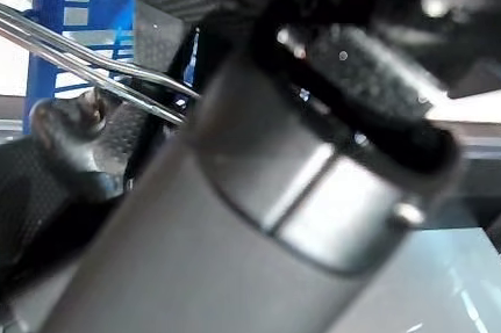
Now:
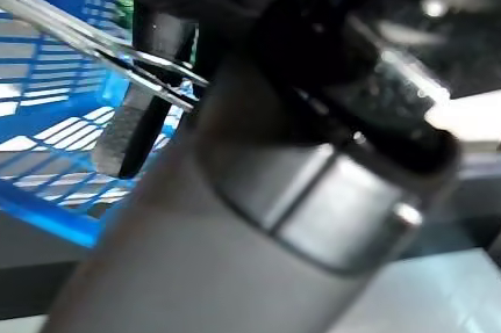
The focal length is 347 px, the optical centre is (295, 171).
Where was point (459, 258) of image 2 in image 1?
[459, 233]
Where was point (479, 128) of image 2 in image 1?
[495, 111]
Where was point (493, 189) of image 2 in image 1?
[500, 171]
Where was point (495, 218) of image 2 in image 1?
[499, 199]
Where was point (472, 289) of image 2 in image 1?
[469, 264]
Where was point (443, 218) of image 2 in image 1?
[449, 196]
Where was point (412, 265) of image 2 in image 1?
[414, 237]
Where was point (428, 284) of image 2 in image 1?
[428, 256]
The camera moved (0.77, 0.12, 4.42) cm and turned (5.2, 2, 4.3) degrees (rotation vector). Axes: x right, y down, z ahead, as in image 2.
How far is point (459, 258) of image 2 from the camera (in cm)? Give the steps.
In image 1: (459, 233)
Lens distortion: small
Without the rotation = (459, 233) rotated by (-5.2, -2, -4.3) degrees = (453, 253)
Parallax in x = 453 − 459 = -6 px, too small to triangulate
Depth ≈ 94.0 cm
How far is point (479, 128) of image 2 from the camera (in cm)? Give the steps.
In image 1: (495, 111)
Lens distortion: small
Without the rotation = (495, 111) rotated by (-5.2, -2, -4.3) degrees = (473, 130)
Parallax in x = 473 − 479 = -6 px, too small to triangulate
Depth ≈ 82.3 cm
